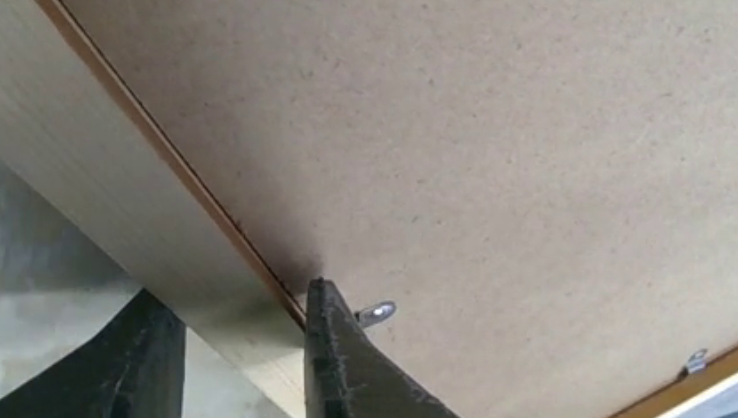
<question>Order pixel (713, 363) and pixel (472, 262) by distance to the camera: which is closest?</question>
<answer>pixel (472, 262)</answer>
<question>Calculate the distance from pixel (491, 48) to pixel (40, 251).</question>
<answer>8.3 centimeters</answer>
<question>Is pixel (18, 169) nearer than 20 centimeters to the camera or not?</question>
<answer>yes</answer>
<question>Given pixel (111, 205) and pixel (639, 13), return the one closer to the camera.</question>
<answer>pixel (111, 205)</answer>
